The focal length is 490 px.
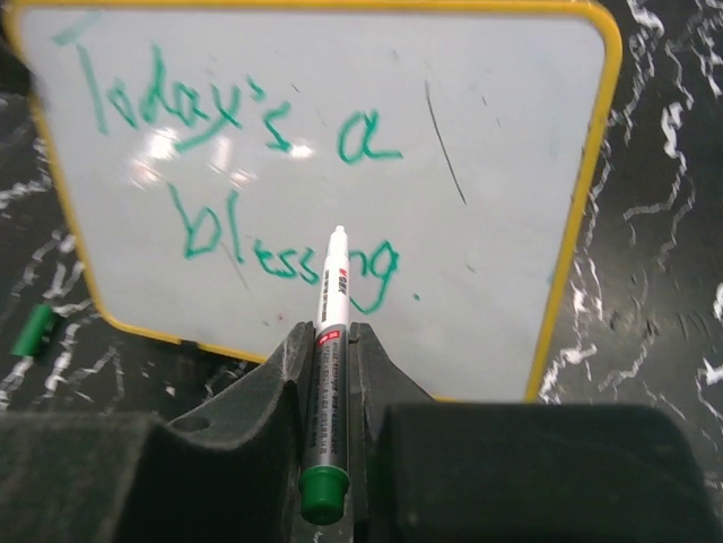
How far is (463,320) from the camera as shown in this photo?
0.846 ft

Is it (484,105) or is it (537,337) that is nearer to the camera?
(484,105)

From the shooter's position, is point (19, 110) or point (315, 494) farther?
point (19, 110)

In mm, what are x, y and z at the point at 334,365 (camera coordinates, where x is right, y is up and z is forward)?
(-7, -24, 124)

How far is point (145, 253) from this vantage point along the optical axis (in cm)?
30.5

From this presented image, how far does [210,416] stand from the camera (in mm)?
75

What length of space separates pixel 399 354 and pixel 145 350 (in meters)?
0.200

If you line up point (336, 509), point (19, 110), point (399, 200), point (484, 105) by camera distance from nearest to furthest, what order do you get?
point (336, 509), point (484, 105), point (399, 200), point (19, 110)

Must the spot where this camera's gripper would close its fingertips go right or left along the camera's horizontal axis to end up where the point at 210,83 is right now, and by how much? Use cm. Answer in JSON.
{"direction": "left", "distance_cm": 6.4}

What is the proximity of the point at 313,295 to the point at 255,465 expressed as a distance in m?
0.221

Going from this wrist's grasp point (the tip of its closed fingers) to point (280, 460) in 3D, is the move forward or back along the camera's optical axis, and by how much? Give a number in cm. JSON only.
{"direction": "back", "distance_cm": 7.0}

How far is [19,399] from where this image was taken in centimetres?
35.9

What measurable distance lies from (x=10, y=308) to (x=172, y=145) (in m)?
0.255

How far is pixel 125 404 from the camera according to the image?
0.345 meters

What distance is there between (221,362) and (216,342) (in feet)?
0.094

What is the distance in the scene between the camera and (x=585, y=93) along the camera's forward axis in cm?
19.0

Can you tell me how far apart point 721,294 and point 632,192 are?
91 mm

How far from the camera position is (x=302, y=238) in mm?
263

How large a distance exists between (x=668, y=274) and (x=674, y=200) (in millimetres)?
61

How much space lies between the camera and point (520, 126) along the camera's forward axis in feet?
0.664

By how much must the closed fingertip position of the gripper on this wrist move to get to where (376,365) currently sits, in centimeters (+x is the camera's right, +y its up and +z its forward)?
(1.3, -0.1, -4.5)

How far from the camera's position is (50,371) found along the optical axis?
0.366m

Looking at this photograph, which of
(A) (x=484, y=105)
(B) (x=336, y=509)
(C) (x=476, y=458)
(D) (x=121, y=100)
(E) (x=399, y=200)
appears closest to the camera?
(C) (x=476, y=458)

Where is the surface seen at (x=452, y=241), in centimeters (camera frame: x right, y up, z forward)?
(4.4, 1.4, 23.7)

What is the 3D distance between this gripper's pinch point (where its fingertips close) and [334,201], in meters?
0.111

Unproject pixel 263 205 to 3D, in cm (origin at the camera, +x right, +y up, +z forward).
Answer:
(-5.2, 3.5, 26.0)

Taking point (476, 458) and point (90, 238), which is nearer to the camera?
point (476, 458)
